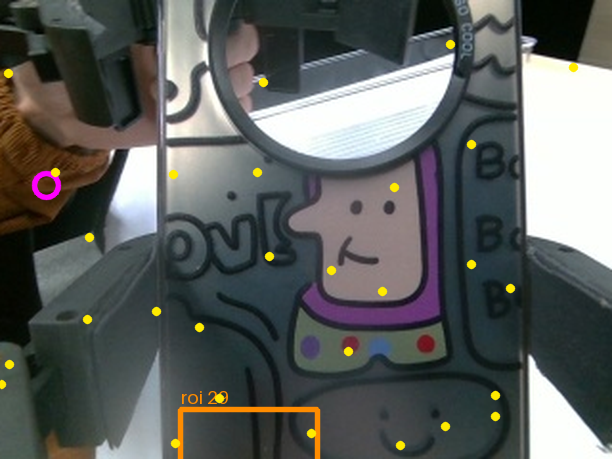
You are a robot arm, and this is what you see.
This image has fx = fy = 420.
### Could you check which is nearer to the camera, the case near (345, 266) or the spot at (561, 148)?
The case near (345, 266)

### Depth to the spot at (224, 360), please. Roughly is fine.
8 centimeters

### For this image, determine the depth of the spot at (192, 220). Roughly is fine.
8 centimeters

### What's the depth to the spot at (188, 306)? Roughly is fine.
8 centimeters

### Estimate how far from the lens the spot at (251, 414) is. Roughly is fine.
8 centimeters

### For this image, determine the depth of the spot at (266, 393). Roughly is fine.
8 centimeters

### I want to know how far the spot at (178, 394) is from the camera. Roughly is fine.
8 centimeters

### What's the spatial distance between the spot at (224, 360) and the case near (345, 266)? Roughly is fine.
3 centimeters

